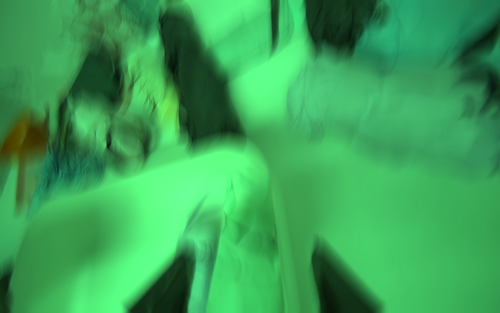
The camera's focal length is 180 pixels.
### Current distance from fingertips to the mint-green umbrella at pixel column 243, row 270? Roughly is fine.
0.07 m

